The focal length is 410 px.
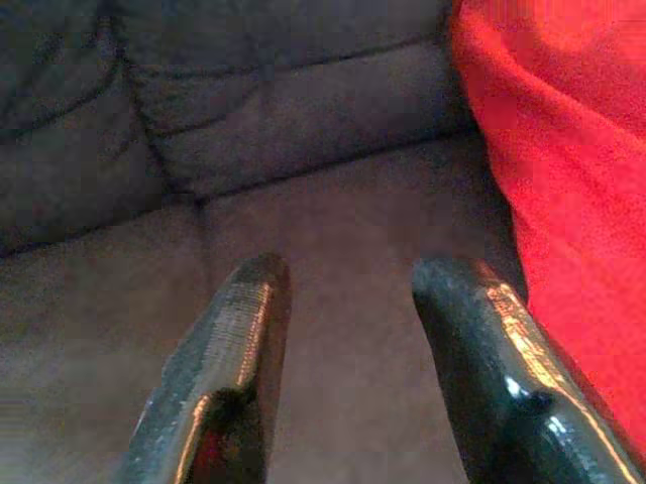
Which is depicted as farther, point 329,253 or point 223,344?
point 329,253

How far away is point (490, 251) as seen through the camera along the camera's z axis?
37.7 cm

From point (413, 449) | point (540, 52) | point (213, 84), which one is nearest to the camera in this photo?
point (413, 449)

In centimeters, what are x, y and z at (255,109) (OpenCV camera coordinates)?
(-7.9, -14.9, 45.8)

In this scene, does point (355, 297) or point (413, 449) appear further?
point (355, 297)

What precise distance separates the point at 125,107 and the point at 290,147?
0.18 m

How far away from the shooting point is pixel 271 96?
45.5 centimetres

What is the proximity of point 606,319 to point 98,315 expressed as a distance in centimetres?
40.8

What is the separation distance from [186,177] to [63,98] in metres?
0.14

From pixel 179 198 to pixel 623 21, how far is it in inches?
18.42

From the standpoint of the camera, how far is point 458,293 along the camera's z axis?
7.3 cm

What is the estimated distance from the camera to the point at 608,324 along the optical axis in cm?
25.6

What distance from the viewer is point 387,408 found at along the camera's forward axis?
0.985ft

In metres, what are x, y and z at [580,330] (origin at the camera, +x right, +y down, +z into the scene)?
(0.165, 0.057, 0.265)

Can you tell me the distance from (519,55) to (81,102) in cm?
42.4

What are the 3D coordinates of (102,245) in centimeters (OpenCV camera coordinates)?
(-24.4, 0.4, 44.5)

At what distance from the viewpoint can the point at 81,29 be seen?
1.276 ft

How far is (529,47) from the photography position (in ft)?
1.19

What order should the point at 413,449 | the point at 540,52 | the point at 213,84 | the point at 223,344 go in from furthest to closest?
the point at 213,84 > the point at 540,52 > the point at 413,449 > the point at 223,344

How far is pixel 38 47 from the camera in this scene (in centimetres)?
38.2

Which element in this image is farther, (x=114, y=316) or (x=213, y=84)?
(x=213, y=84)

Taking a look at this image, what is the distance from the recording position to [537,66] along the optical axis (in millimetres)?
353

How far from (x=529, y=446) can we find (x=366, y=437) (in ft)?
0.85
